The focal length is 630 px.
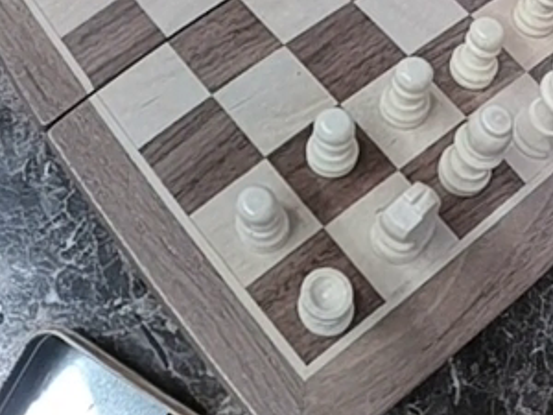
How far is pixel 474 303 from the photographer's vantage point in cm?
18.5

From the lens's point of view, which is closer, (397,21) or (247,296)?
(247,296)

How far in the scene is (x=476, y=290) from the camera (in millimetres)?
186

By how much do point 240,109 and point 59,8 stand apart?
0.087 m

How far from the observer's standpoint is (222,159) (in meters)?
0.203

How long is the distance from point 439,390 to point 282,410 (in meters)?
0.058

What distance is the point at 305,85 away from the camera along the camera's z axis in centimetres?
21.0

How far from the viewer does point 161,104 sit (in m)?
0.211

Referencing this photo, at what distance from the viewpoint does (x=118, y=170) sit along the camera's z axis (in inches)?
8.06

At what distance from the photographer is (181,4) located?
0.223m

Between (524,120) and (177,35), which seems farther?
(177,35)

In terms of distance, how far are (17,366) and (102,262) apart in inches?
1.89

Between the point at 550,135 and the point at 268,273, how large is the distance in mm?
98

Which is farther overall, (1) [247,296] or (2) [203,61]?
(2) [203,61]

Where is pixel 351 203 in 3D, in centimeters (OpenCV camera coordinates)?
(2.3, -0.1, 19.6)

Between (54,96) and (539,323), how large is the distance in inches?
7.45

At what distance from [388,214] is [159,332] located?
0.092 metres

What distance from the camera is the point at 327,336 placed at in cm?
18.4

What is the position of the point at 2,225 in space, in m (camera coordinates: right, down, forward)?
(-0.106, 0.006, 0.230)

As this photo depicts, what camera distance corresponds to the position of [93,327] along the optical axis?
0.707 ft

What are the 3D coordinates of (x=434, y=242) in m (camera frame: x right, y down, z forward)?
(0.049, 0.011, 0.191)
